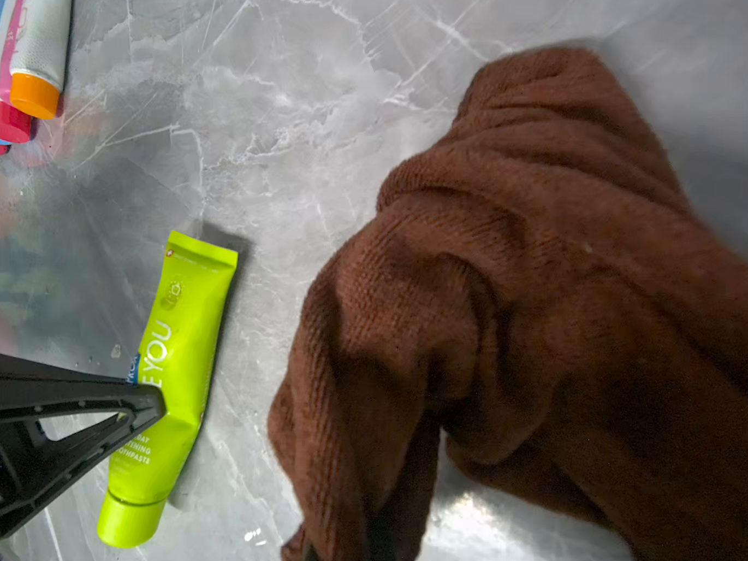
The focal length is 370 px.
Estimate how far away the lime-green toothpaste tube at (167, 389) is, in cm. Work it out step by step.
Real span ≈ 15.1 cm
Endpoints: (131, 547), (201, 241)
Apparent span = √((201 − 131)² + (547 − 241)²) = 314 px
Depth = focal length × real span ÷ apparent span = 370 × 15.1 ÷ 314 = 17.8 cm
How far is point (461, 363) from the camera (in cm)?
9.8
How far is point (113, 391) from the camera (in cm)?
16.8
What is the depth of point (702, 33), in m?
0.09
